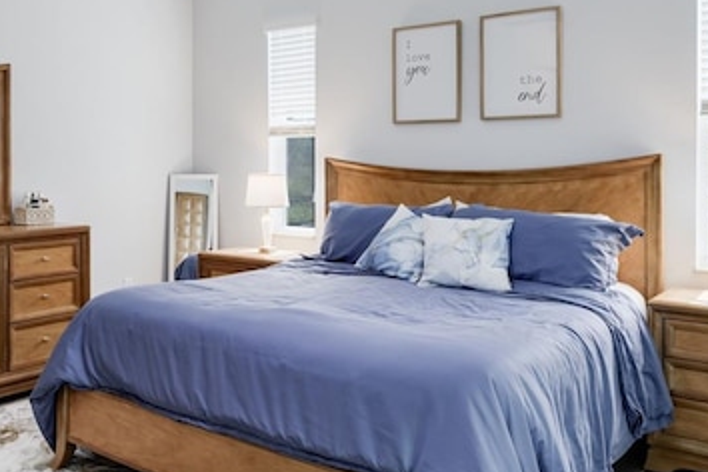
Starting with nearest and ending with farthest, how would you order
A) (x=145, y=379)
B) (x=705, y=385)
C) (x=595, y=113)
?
(x=145, y=379), (x=705, y=385), (x=595, y=113)

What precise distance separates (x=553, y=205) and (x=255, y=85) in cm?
235

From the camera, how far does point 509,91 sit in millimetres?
4121

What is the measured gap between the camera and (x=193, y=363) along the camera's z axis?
254 centimetres

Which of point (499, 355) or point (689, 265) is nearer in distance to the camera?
point (499, 355)

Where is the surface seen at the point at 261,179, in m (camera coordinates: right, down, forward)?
(-0.61, -0.37, 4.71)

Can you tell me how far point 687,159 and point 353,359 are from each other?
7.36 ft

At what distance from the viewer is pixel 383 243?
3.69 m

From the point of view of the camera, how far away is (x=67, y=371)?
9.56ft

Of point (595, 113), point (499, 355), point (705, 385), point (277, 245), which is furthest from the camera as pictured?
point (277, 245)

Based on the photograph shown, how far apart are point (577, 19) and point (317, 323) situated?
2.38 meters

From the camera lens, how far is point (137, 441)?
110 inches

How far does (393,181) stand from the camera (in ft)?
14.8

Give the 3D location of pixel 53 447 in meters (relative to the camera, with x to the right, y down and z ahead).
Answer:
(-1.30, 0.91, 3.09)

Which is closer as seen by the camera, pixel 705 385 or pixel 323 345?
pixel 323 345

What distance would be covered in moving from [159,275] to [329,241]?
188 cm

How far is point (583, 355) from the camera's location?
262 centimetres

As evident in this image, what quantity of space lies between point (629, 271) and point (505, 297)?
0.96 m

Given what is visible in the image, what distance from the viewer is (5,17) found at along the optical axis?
4178mm

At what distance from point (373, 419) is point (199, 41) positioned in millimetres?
4124

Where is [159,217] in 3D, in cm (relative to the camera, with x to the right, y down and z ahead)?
(-147, -14, 536)

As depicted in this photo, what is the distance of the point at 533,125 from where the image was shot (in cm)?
408
